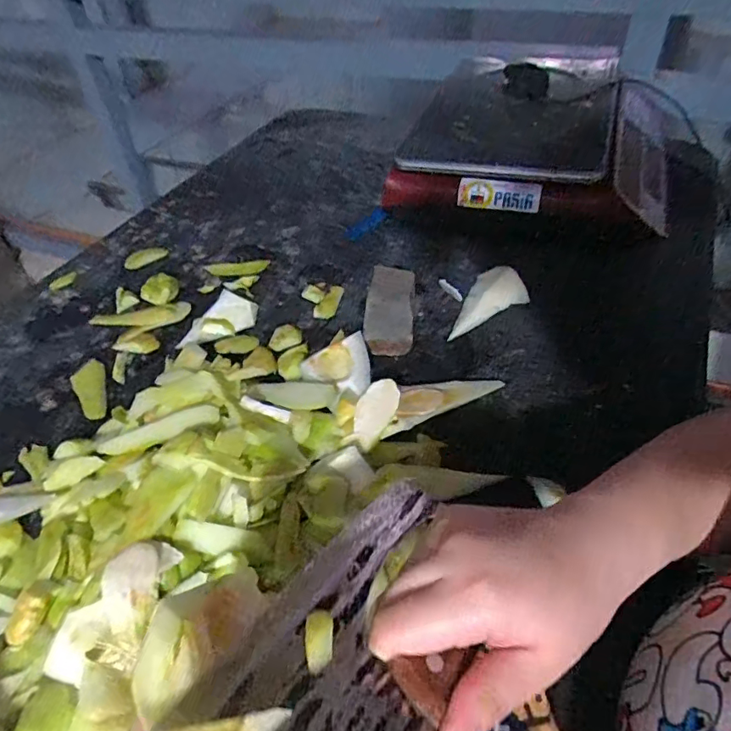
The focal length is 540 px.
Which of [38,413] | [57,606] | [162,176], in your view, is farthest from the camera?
[162,176]

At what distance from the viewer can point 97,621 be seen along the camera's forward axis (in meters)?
0.33

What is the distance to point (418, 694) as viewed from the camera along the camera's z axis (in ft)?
0.69

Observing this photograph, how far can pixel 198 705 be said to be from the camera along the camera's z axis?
0.19 metres

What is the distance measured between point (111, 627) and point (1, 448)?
246 millimetres

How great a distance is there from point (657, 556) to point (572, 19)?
801 millimetres

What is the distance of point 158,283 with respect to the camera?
0.63m

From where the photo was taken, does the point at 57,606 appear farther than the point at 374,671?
Yes

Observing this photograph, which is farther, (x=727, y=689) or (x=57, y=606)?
(x=57, y=606)

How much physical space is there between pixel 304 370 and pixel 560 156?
0.63 metres

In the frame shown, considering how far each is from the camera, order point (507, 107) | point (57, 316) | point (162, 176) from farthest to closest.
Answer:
point (162, 176), point (507, 107), point (57, 316)

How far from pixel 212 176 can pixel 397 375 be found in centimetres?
50.3

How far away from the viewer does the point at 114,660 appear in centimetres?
32.0

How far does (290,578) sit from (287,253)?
1.413 ft

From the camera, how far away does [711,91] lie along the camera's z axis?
76.9 centimetres

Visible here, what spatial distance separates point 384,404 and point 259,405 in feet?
0.36

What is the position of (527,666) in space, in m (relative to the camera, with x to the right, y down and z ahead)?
(0.064, 0.120, 0.213)

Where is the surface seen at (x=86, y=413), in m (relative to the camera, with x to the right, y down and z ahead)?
(-0.261, 0.045, 0.504)

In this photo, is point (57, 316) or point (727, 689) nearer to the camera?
point (727, 689)

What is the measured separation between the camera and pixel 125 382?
536 mm

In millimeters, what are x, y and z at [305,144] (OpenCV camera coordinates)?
(-104, -386, 939)

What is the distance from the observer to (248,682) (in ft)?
0.66

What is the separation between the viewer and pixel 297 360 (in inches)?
20.88
